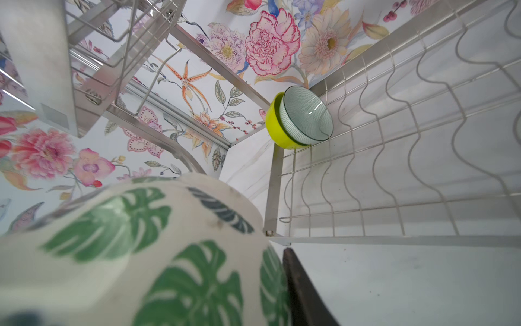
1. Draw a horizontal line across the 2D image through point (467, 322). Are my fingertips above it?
yes
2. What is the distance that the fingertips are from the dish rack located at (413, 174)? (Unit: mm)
246
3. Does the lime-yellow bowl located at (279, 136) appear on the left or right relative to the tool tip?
right
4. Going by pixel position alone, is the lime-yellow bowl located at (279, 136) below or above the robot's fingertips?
above
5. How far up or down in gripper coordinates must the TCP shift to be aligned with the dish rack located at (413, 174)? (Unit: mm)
down by 37
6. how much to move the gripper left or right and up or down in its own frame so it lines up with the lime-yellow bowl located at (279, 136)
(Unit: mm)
right by 50, down by 32
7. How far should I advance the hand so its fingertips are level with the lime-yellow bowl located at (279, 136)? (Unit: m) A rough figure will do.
0.24
